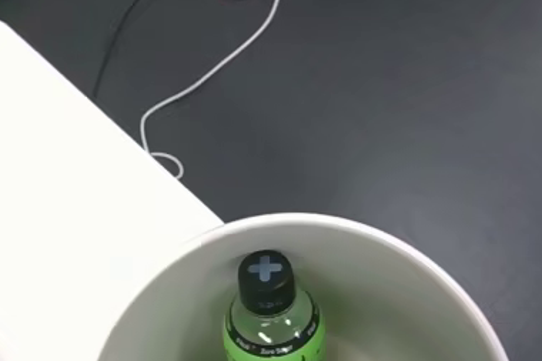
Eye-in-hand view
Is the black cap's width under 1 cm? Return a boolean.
False
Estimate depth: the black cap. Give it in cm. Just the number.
29.8
